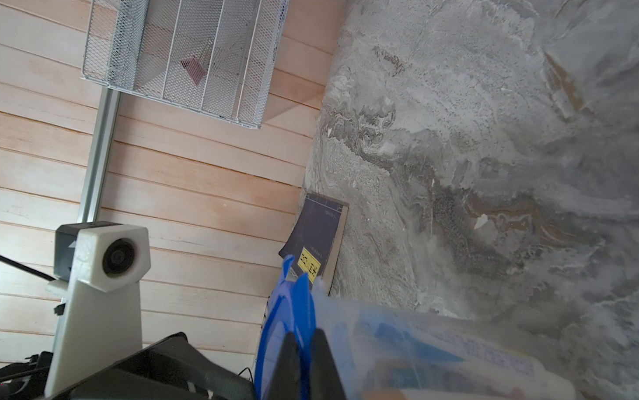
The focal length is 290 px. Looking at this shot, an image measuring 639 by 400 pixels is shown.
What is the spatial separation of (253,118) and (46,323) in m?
0.61

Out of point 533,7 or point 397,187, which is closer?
point 533,7

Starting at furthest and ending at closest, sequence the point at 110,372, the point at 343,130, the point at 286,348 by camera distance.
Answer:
the point at 343,130
the point at 110,372
the point at 286,348

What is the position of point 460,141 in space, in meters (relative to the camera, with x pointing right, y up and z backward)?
(0.118, 0.047, -0.251)

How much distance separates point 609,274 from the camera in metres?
0.15

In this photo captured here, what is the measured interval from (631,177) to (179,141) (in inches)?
26.37

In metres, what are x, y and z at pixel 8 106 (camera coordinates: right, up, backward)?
(-0.602, 0.169, -0.527)

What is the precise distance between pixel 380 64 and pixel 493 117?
232 mm

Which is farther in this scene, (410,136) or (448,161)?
(410,136)

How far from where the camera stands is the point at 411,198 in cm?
30.2

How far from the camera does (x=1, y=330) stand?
0.60 metres

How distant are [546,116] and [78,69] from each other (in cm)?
74.1

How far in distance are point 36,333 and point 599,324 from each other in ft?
2.99

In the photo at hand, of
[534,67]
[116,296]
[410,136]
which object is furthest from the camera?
[410,136]

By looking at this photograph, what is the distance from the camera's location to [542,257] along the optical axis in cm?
17.9

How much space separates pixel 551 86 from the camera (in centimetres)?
18.7

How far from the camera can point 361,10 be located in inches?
20.42

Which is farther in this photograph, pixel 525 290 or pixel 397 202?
pixel 397 202

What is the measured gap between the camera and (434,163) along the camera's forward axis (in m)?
0.28

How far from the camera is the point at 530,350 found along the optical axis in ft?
0.58

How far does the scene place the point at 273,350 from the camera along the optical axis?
127mm

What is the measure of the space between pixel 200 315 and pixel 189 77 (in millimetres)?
510

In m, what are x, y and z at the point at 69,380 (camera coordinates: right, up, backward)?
(-0.126, -0.084, -0.147)
